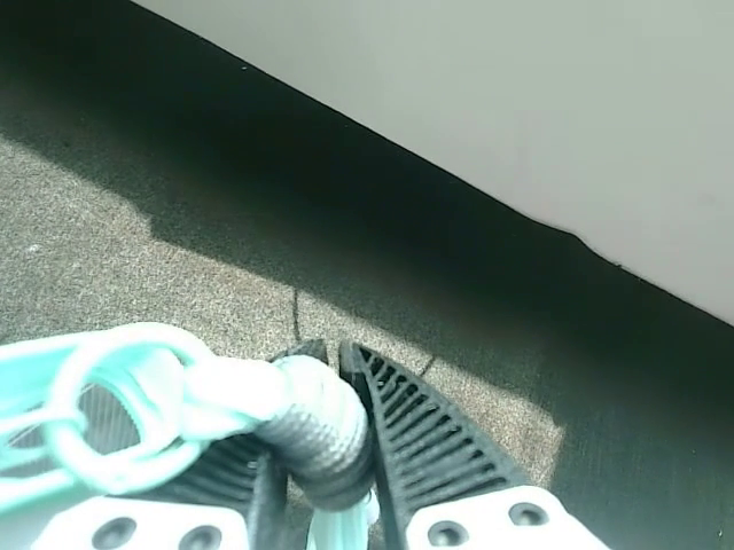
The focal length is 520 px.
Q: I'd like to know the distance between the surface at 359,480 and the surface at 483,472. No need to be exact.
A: A string stretched from the surface at 359,480 to the surface at 483,472 would measure 1 in.
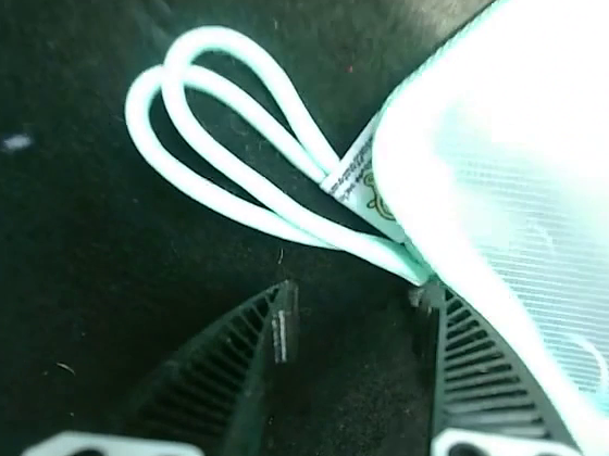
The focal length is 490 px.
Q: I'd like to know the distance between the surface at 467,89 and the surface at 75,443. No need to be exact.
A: A string stretched from the surface at 467,89 to the surface at 75,443 would measure 5 in.
